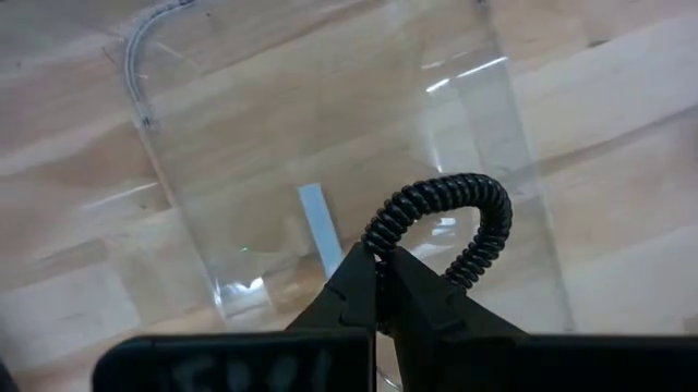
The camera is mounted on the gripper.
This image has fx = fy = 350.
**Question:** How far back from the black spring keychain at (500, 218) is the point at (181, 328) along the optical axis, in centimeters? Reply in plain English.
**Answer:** It's 5.2 cm farther away.

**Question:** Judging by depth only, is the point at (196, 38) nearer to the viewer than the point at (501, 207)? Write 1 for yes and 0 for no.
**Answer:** 0

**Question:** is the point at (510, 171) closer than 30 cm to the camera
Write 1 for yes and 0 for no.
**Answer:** 1

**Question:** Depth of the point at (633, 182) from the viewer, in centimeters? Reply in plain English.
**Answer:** Close to 16.5 cm.

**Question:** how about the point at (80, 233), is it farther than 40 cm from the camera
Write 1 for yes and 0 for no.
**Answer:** 0

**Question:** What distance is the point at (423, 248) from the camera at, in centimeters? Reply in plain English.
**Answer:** That's 16.6 cm.

